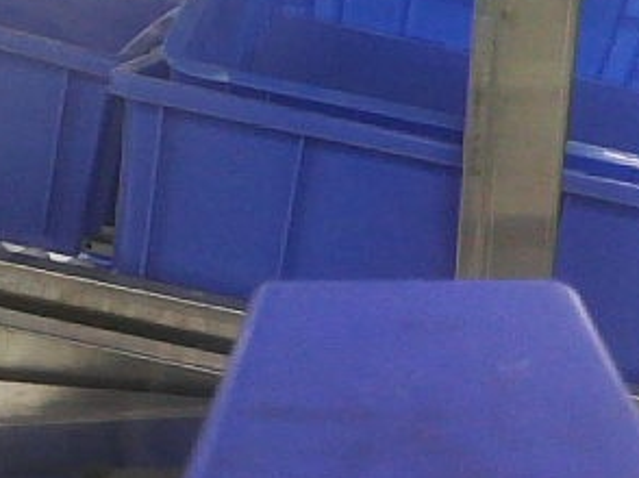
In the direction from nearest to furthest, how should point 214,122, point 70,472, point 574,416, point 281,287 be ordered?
point 574,416 → point 281,287 → point 70,472 → point 214,122

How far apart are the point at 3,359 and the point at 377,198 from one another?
10.98 inches

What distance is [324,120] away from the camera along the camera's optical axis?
75.3cm

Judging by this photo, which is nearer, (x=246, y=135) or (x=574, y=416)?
(x=574, y=416)

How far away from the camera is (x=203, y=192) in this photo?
0.785 meters

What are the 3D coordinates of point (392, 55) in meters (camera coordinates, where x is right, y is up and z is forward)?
(0.068, 0.174, 1.021)

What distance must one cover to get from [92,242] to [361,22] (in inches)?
13.11

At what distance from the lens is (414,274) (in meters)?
0.782

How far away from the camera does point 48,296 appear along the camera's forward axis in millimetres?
789

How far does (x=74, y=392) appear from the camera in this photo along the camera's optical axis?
2.463 ft

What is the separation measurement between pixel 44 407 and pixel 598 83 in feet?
1.931

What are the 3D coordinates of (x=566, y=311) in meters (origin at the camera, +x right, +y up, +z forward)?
(0.024, -0.007, 0.104)

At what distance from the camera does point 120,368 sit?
765mm

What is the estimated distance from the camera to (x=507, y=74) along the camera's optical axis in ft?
2.138

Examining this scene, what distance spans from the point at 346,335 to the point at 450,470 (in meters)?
0.024

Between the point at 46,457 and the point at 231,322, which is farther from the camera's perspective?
the point at 231,322

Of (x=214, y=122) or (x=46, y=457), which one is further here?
(x=214, y=122)

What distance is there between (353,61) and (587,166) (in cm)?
33.5

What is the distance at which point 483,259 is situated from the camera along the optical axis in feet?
2.294

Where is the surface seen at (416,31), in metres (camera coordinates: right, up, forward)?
(0.091, 0.197, 1.024)

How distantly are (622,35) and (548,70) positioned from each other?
375 mm

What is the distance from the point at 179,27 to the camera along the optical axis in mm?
788

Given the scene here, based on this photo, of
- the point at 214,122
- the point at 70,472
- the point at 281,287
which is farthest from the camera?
the point at 214,122
